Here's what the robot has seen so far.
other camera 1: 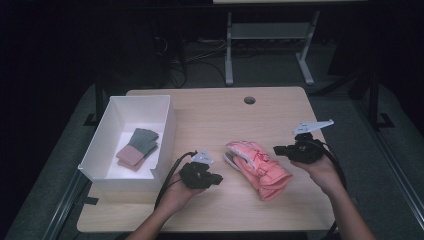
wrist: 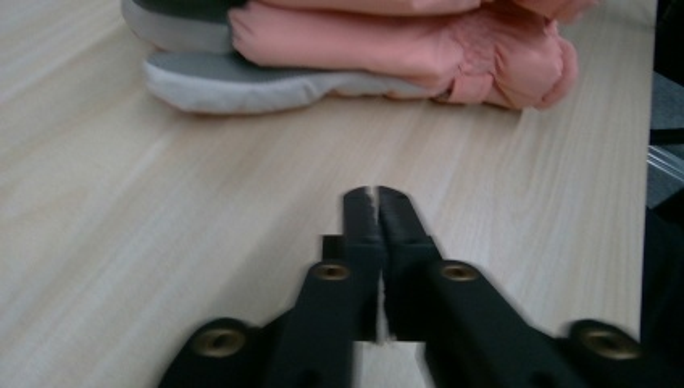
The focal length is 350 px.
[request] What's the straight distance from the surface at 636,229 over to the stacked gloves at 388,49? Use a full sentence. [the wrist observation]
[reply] The surface at 636,229 and the stacked gloves at 388,49 sit about 16 cm from each other.
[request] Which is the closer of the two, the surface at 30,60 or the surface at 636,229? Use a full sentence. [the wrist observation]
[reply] Checking the surface at 30,60 against the surface at 636,229, the one with less depth is the surface at 30,60.
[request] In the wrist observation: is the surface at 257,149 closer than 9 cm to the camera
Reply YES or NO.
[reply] NO.
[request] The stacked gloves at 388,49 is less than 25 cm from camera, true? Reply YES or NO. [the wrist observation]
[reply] YES.
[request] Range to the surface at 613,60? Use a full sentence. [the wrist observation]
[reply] The estimated depth of the surface at 613,60 from the camera is 25 cm.
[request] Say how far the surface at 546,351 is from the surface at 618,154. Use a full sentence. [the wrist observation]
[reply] The distance separating the surface at 546,351 and the surface at 618,154 is roughly 22 cm.
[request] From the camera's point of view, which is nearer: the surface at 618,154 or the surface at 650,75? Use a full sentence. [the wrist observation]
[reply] The nearer to the camera, of the surface at 618,154 and the surface at 650,75, is the surface at 618,154.
